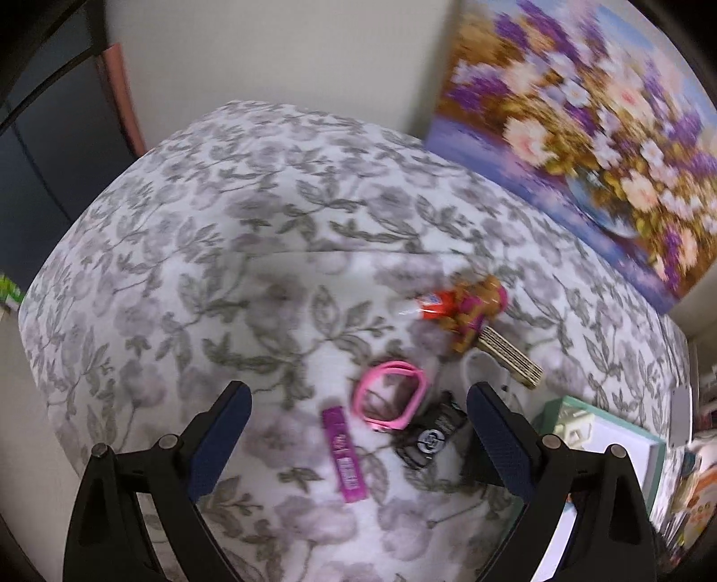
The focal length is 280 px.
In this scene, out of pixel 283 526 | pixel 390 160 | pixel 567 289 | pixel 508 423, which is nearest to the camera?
pixel 508 423

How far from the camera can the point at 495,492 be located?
0.183m

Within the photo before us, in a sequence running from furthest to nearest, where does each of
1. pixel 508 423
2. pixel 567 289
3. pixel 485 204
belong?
pixel 485 204, pixel 567 289, pixel 508 423

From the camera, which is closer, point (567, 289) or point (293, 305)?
point (293, 305)

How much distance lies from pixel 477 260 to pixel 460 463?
0.673 feet

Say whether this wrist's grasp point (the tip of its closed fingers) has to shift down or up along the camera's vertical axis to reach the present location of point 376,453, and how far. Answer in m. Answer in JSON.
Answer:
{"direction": "down", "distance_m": 0.083}

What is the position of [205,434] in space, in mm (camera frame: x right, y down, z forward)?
(-48, 40, 70)

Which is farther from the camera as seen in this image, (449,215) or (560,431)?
(449,215)

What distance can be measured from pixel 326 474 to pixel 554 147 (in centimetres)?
48.6

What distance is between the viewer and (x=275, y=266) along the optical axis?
0.863 ft

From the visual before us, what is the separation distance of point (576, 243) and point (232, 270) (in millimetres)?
489

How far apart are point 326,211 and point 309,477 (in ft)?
0.904

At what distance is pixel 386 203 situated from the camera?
0.321 m

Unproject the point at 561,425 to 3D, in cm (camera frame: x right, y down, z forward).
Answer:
(18.6, 10.7, 18.2)

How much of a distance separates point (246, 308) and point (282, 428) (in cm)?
11.5

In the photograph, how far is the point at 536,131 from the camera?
0.893ft

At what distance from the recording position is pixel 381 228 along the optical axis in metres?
0.302

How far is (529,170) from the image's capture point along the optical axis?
32.2 centimetres

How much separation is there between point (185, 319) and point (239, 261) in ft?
0.272

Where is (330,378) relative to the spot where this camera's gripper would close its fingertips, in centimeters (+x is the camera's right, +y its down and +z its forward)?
(-2.2, 2.4, 9.4)

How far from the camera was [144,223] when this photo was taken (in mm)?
290

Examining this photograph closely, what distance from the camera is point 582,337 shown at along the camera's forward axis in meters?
0.257

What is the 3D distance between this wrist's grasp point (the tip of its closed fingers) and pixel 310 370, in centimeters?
10.5

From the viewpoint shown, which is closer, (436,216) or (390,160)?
(436,216)

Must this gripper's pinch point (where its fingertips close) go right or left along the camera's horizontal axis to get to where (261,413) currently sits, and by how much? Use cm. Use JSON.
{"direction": "left", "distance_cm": 7.9}

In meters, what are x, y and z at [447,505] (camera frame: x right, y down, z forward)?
(0.076, 0.167, 0.179)

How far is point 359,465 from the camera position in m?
0.193
